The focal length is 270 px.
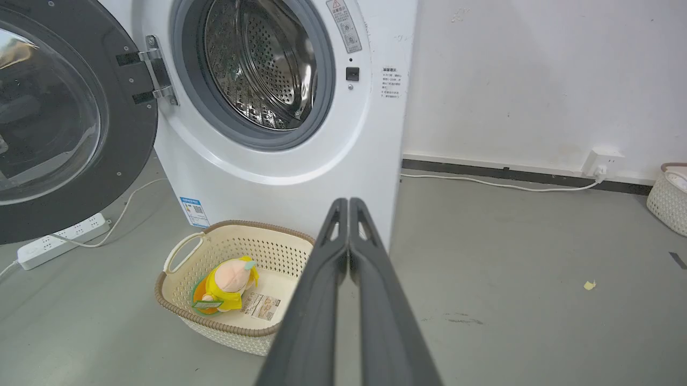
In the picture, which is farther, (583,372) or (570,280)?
(570,280)

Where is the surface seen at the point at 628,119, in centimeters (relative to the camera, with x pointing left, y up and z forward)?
(-92.6, 22.7, 80.6)

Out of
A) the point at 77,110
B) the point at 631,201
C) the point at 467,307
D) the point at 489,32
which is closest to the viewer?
the point at 77,110

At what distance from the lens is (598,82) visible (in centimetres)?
77.6

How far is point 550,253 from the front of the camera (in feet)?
2.38

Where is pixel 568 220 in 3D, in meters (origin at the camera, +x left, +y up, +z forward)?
(-0.730, -0.101, 0.830)

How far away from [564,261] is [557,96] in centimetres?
52.5

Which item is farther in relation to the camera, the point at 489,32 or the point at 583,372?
the point at 489,32

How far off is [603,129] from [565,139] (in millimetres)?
110

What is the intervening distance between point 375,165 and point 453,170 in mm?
666

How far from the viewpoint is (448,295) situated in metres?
0.64

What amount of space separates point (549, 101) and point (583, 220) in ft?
1.32

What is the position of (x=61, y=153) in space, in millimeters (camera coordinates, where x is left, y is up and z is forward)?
(511, 66, 458)

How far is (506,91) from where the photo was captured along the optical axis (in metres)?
0.86

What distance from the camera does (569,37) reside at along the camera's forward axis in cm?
73.7

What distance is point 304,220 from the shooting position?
2.169ft

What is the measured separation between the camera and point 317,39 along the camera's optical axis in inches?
17.00

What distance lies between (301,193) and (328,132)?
165mm

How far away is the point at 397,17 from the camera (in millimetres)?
374

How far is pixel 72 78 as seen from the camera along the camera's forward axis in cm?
42.3

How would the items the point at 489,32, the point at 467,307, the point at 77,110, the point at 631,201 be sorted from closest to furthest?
the point at 77,110 < the point at 467,307 < the point at 489,32 < the point at 631,201

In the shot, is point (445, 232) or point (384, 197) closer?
point (384, 197)

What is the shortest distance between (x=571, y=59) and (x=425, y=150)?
0.52 m
